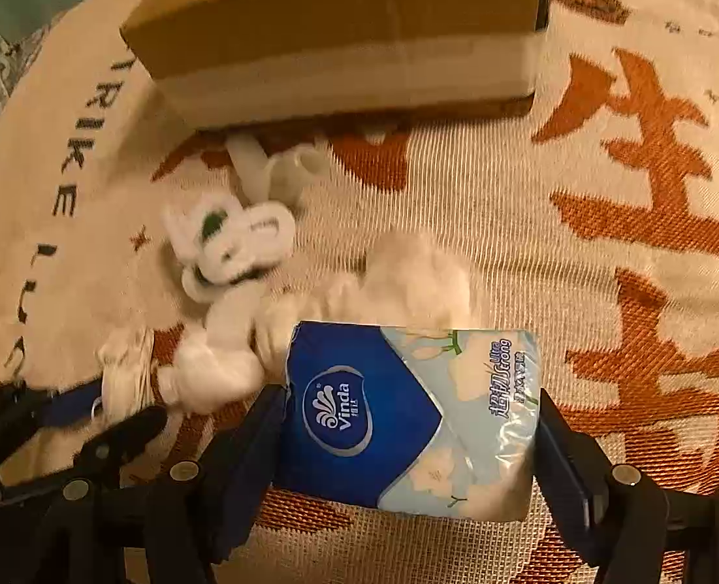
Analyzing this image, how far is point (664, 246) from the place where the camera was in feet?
0.543

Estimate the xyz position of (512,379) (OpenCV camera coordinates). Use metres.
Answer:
(0.038, 0.022, 0.093)

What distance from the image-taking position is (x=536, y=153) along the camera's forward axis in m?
0.191

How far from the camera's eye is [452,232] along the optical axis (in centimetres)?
18.8

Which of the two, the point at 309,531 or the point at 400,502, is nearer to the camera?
the point at 400,502

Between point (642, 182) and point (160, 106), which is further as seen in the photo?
point (160, 106)

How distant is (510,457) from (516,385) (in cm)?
1.8

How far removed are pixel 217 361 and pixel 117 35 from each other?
44.6 centimetres

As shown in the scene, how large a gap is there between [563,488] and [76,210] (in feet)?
1.239

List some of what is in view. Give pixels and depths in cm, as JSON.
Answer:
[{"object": "open cardboard box", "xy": [354, 24], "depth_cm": 14.9}, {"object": "cream blanket", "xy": [668, 240], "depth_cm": 16.6}]

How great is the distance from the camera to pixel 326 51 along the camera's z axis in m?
0.164

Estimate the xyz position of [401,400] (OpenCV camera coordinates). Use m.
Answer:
(0.010, 0.026, 0.095)

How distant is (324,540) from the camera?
0.467 feet

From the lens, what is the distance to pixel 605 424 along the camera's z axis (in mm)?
138

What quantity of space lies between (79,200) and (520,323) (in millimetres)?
351

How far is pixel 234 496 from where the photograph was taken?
72mm

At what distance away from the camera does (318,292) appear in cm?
18.5

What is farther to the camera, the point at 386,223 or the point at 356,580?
the point at 386,223
